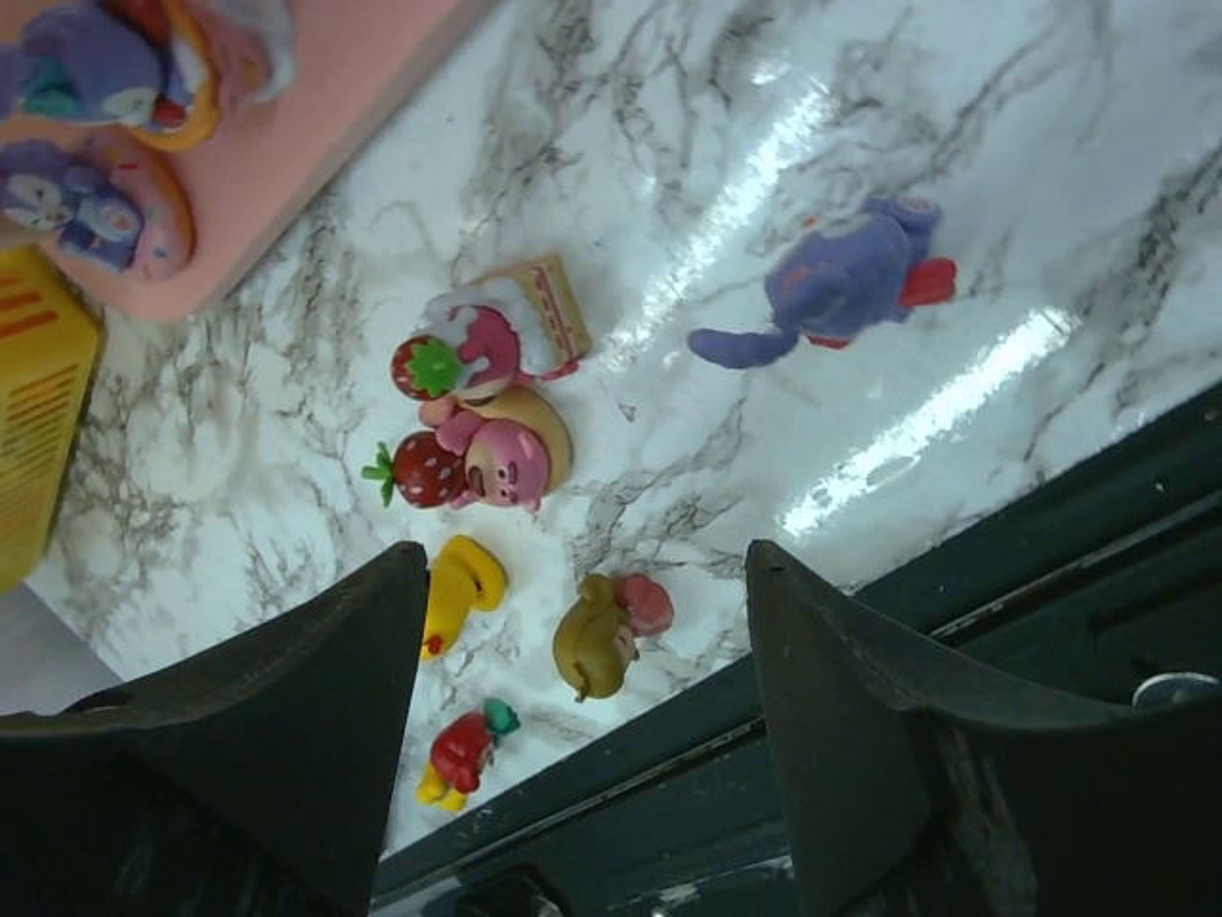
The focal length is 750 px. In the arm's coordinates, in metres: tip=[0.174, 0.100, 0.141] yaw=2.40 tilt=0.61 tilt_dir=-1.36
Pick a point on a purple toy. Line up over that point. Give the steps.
Purple toy: at (860, 272)
Spot straight below the gripper: (793, 346)
Offset right in the image: about 0.030 m
Offset up in the image: about 0.043 m
Image right, in the arm's axes = (cos(yaw), sin(yaw)) = (cos(2.40), sin(2.40)) = (-0.737, 0.675)
Image up, in the arm's axes = (-sin(yaw), cos(yaw)) = (-0.675, -0.737)
Move = offset right * image right + offset up * image up = 0.030 * (-0.737, 0.675) + 0.043 * (-0.675, -0.737) = (-0.051, -0.011) m
Goal = tip + move = (0.174, 0.100) + (-0.051, -0.011) = (0.123, 0.089) m
Distance to move = sqrt((-0.051)^2 + (-0.011)^2) = 0.052 m
Lined up before the move (within 0.02 m)? 0.052 >= 0.02, so no
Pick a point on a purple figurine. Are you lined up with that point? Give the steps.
Purple figurine: at (52, 191)
Spot straight below the gripper: (793, 346)
Offset right in the image: about -0.271 m
Offset up in the image: about 0.040 m
Image right, in the arm's axes = (cos(yaw), sin(yaw)) = (cos(2.40), sin(2.40)) = (-0.737, 0.675)
Image up, in the arm's axes = (-sin(yaw), cos(yaw)) = (-0.675, -0.737)
Move = offset right * image right + offset up * image up = -0.271 * (-0.737, 0.675) + 0.040 * (-0.675, -0.737) = (0.173, -0.212) m
Goal = tip + move = (0.174, 0.100) + (0.173, -0.212) = (0.347, -0.112) m
Distance to move = sqrt(0.173^2 + (-0.212)^2) = 0.274 m
Lined up (within 0.02 m)? 0.274 >= 0.02, so no
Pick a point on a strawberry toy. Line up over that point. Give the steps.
Strawberry toy: at (426, 472)
Spot straight below the gripper: (793, 346)
Offset right in the image: about -0.121 m
Offset up in the image: about -0.056 m
Image right, in the arm's axes = (cos(yaw), sin(yaw)) = (cos(2.40), sin(2.40)) = (-0.737, 0.675)
Image up, in the arm's axes = (-sin(yaw), cos(yaw)) = (-0.675, -0.737)
Move = offset right * image right + offset up * image up = -0.121 * (-0.737, 0.675) + (-0.056) * (-0.675, -0.737) = (0.127, -0.040) m
Goal = tip + move = (0.174, 0.100) + (0.127, -0.040) = (0.301, 0.060) m
Distance to move = sqrt(0.127^2 + (-0.040)^2) = 0.133 m
Lined up before the move (within 0.02 m)? 0.133 >= 0.02, so no
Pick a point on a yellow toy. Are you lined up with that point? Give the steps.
Yellow toy: at (468, 581)
Spot straight below the gripper: (793, 346)
Offset right in the image: about -0.134 m
Offset up in the image: about -0.134 m
Image right, in the arm's axes = (cos(yaw), sin(yaw)) = (cos(2.40), sin(2.40)) = (-0.737, 0.675)
Image up, in the arm's axes = (-sin(yaw), cos(yaw)) = (-0.675, -0.737)
Move = offset right * image right + offset up * image up = -0.134 * (-0.737, 0.675) + (-0.134) * (-0.675, -0.737) = (0.189, 0.008) m
Goal = tip + move = (0.174, 0.100) + (0.189, 0.008) = (0.363, 0.108) m
Distance to move = sqrt(0.189^2 + 0.008^2) = 0.189 m
Lined up (within 0.02 m)? 0.189 >= 0.02, so no
